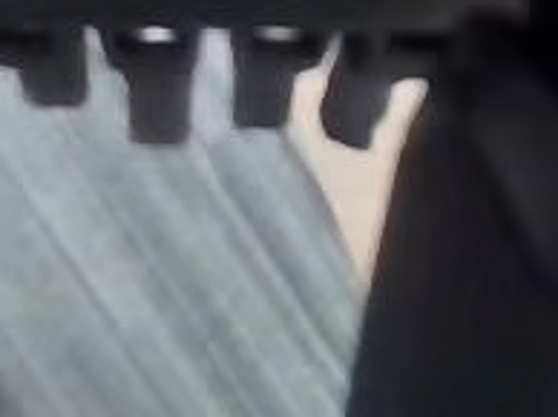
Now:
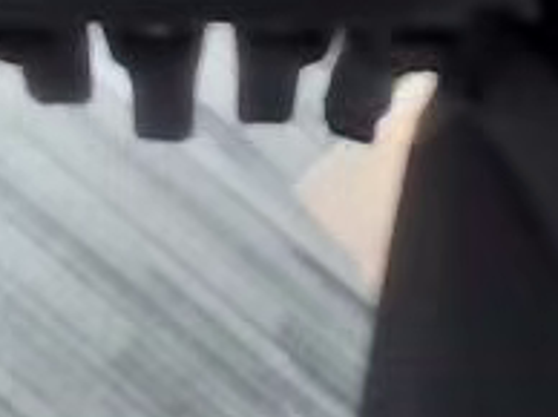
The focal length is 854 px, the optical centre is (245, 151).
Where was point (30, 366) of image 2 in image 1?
[5, 101]
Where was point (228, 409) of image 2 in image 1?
[155, 189]
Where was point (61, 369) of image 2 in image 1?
[30, 112]
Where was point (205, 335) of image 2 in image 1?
hidden
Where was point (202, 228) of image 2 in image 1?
hidden
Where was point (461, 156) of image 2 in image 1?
on the gripper
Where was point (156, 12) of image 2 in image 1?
on the gripper
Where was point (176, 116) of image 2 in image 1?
on the gripper
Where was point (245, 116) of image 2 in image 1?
on the gripper
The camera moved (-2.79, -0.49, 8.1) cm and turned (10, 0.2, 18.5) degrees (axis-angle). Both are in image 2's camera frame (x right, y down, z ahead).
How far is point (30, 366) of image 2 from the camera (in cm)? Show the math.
Same point in image 1: (5, 101)
Lens distortion: small
Without the rotation = (5, 101) rotated by (-10, -0.2, -18.5) degrees = (19, 329)
Shift in y = 329 - 366 = -37 px
Pixels from centre = 329 - 151 = 178 px
Depth = (focal length · move down - pixels from centre · move ahead) / shift = (854 · (-0.49) - 178 · 8.1) / (-37) = (-418.46 - 1441.8) / (-37) = -1860.26 / (-37) = 50.3 cm
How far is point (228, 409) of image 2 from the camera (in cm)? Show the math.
Same point in image 1: (155, 189)
Lens distortion: small
Without the rotation = (155, 189) rotated by (-10, -0.2, -18.5) degrees = (191, 367)
Shift in y = 367 - 409 = -42 px
Pixels from centre = 367 - 151 = 216 px
Depth = (focal length · move down - pixels from centre · move ahead) / shift = (854 · (-0.49) - 216 · 8.1) / (-42) = (-418.46 - 1749.6) / (-42) = -2168.06 / (-42) = 51.6 cm
